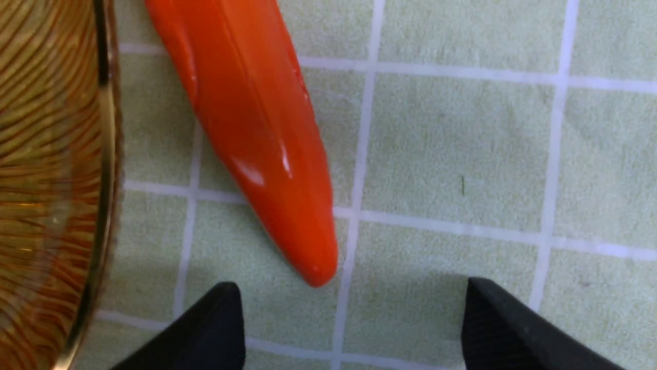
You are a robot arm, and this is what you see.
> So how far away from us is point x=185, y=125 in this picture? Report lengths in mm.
134 mm
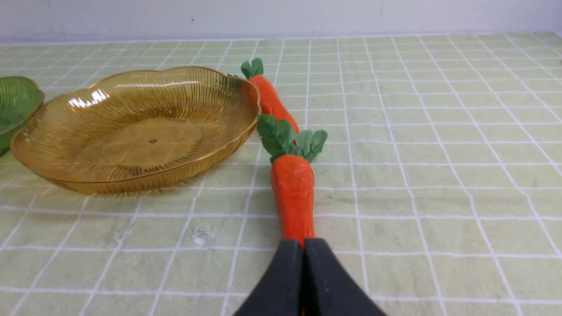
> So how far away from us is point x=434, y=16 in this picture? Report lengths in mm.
701 mm
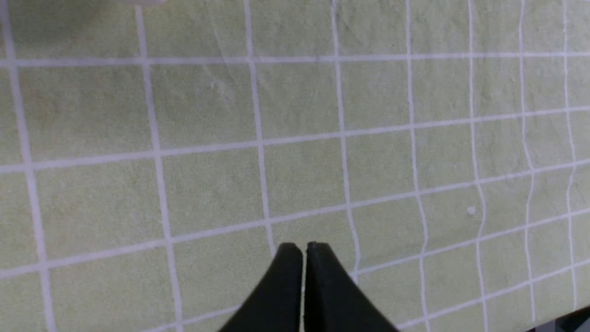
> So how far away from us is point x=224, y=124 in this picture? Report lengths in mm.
198 mm
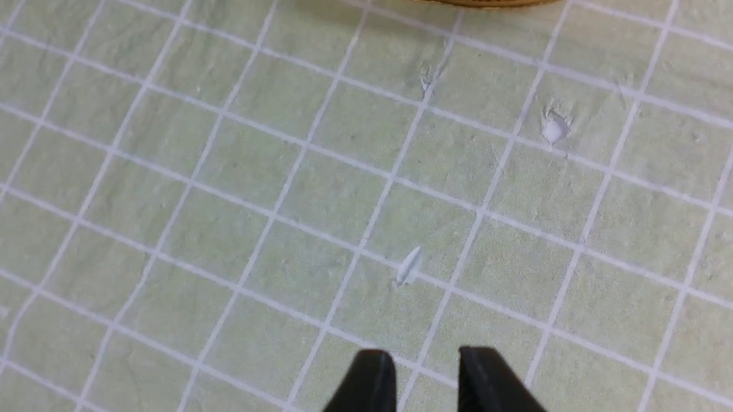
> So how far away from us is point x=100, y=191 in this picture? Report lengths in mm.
385 mm
